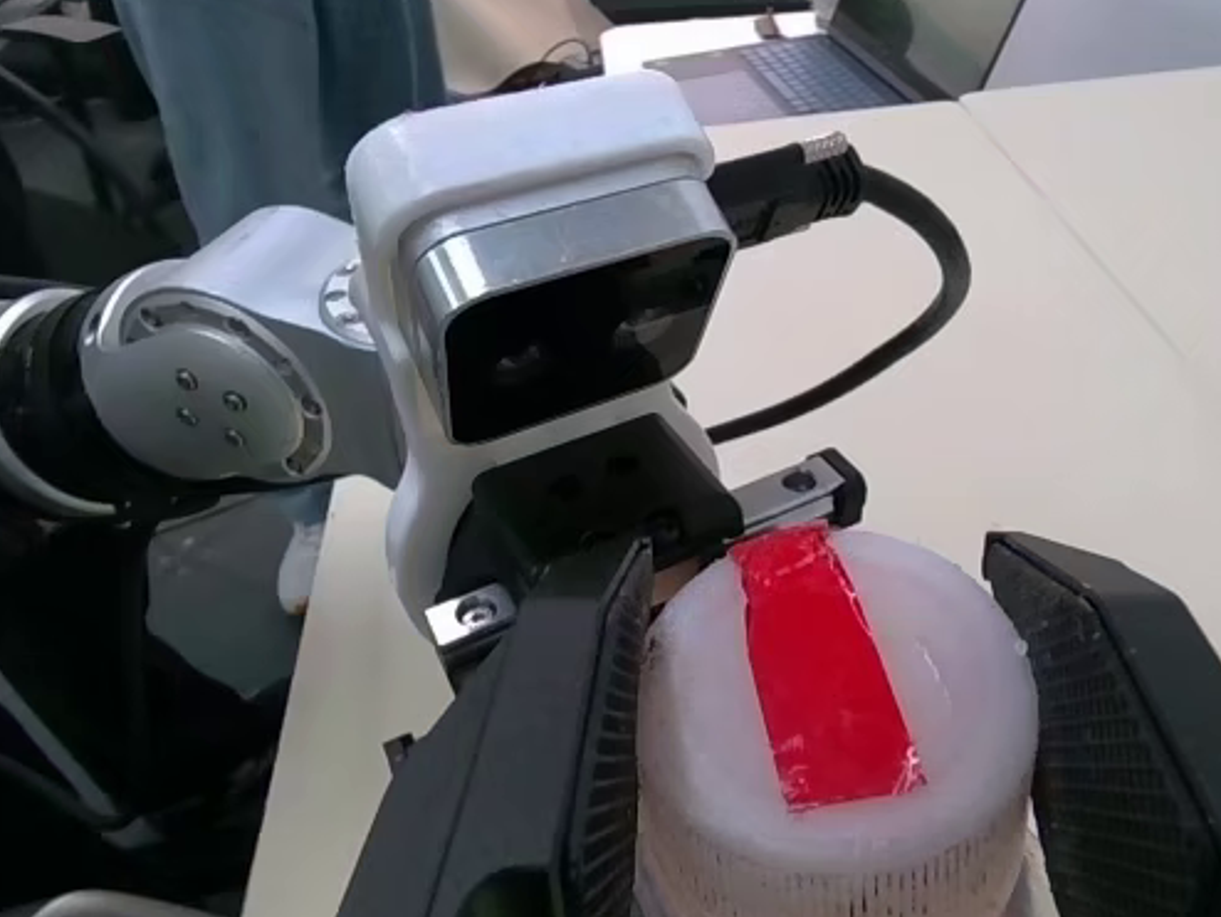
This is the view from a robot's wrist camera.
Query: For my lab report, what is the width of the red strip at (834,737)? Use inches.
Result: 0.5 in or so.
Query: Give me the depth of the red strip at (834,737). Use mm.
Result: Close to 82 mm.
